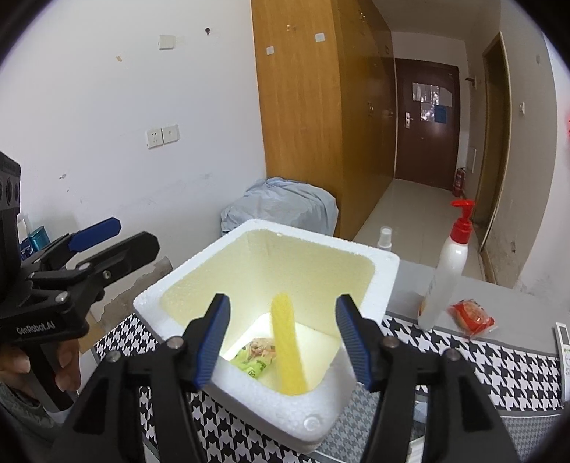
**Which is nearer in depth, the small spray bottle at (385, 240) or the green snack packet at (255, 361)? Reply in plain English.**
Out of the small spray bottle at (385, 240) and the green snack packet at (255, 361), closest to the camera is the green snack packet.

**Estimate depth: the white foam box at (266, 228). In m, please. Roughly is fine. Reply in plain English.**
Seen from the camera, the white foam box at (266, 228) lies at a depth of 0.25m.

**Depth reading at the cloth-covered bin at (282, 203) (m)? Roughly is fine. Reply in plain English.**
Looking through the camera, the cloth-covered bin at (282, 203) is about 1.32m away.

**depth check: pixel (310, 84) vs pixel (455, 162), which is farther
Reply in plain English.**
Between pixel (310, 84) and pixel (455, 162), the one lying at greater depth is pixel (455, 162).

